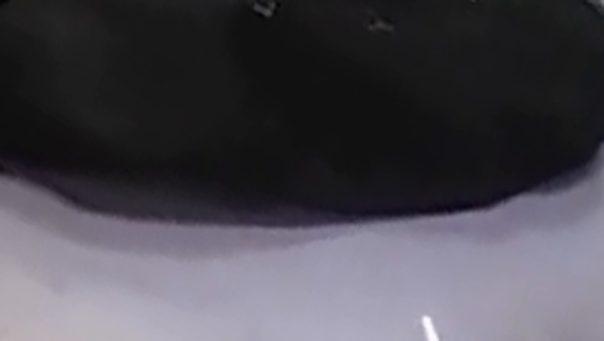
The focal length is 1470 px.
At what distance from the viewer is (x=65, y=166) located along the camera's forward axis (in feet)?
1.723

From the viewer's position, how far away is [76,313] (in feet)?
1.489

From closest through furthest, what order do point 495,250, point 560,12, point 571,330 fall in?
point 571,330 → point 495,250 → point 560,12

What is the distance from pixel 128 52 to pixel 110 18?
0.014 meters

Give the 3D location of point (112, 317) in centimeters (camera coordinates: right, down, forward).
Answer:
(-5.8, 4.5, 45.5)

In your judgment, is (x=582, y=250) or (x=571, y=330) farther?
(x=582, y=250)

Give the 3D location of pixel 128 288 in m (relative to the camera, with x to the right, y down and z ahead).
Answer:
(-0.056, 0.038, 0.471)

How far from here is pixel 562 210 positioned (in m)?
0.562

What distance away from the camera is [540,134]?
0.575 meters

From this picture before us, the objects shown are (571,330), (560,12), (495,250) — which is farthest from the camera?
(560,12)

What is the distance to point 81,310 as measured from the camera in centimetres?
45.5

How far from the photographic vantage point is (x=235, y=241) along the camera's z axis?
20.03 inches

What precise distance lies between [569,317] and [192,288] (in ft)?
0.401

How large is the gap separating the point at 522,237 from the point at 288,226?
86mm

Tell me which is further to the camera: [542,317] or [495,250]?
[495,250]

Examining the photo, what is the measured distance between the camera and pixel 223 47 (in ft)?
1.709

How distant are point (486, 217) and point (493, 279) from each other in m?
0.049

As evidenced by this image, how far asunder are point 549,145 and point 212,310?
17.2 centimetres

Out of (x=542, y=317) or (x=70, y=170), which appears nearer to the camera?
(x=542, y=317)

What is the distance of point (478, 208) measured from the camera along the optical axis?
21.37 inches

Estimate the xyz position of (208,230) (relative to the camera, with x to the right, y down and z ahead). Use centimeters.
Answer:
(-3.3, 2.1, 51.1)

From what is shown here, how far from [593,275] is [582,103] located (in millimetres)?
104

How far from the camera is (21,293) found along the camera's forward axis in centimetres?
46.0
